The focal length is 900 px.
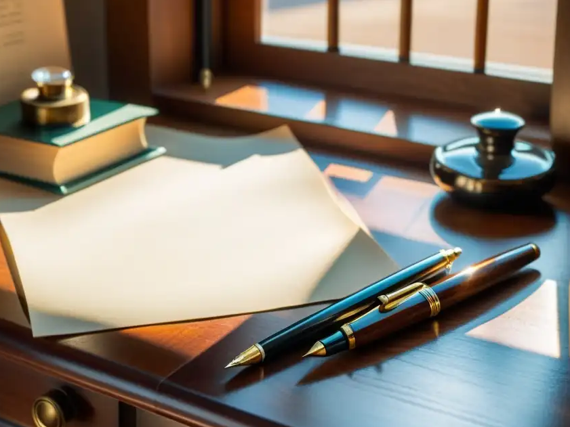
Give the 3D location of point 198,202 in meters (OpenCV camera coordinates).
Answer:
(-0.09, -0.01, 0.94)

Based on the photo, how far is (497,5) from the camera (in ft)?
7.46

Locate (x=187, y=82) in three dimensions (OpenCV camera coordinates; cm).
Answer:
(-14, -19, 131)

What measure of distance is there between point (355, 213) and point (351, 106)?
33 cm

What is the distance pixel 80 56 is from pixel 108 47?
62 millimetres

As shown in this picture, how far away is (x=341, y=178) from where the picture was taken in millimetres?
1025

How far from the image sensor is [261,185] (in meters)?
0.98

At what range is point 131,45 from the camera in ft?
4.13

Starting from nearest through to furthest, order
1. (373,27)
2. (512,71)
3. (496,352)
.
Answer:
(496,352)
(512,71)
(373,27)

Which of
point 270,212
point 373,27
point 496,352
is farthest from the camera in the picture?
point 373,27

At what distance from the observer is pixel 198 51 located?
51.6 inches

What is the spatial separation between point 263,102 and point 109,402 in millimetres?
626

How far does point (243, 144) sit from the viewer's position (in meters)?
1.12

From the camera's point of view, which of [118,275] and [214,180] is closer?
[118,275]

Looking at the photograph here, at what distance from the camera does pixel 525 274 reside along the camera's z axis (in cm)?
80

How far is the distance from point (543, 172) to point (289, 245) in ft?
0.92

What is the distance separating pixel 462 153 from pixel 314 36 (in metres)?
0.60

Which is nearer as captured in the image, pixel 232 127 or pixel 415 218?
pixel 415 218

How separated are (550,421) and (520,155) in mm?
412

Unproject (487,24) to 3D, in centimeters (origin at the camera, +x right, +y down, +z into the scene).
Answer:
(26, -24, 118)

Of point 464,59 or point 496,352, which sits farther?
point 464,59

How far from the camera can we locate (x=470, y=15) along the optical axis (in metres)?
2.49

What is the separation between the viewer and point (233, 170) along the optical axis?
1025 millimetres
